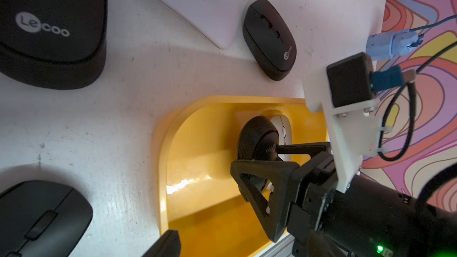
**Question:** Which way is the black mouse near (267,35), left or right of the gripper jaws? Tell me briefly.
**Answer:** The black mouse near (267,35)? right.

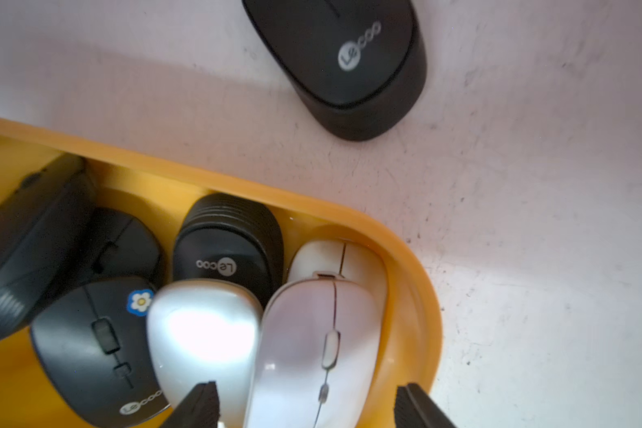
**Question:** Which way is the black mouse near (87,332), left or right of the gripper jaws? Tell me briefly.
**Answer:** The black mouse near (87,332)? left.

